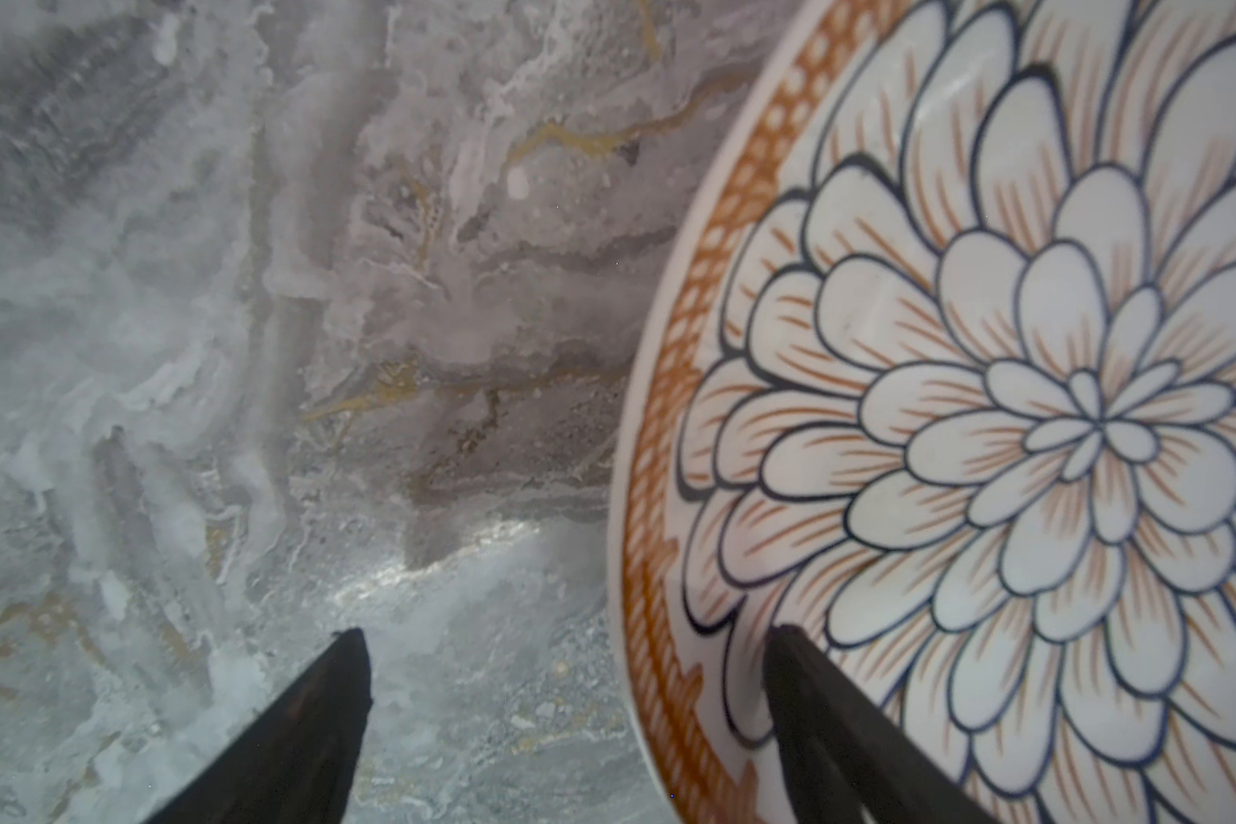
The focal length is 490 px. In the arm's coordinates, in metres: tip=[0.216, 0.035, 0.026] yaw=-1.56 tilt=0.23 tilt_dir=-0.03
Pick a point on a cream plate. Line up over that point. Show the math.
Cream plate: pixel (938, 460)
Going straight down, the gripper lands at: (563, 591)
Error right in the picture ~ 0.074 m
Error up in the picture ~ 0.034 m
Picture right, in the arm's axes = (cos(yaw), sin(yaw)) = (cos(-1.56), sin(-1.56)) = (0.011, -1.000)
Picture up, in the arm's axes = (-sin(yaw), cos(yaw)) = (1.000, 0.011)
Move = error right * picture right + error up * picture up = 0.074 * (0.011, -1.000) + 0.034 * (1.000, 0.011) = (0.035, -0.074) m
Goal = tip + move = (0.216, 0.035) + (0.035, -0.074) = (0.251, -0.039) m
Length of the move = sqrt(0.035**2 + (-0.074)**2) = 0.082 m
Lined up already (within 0.02 m)? 0.082 >= 0.02, so no
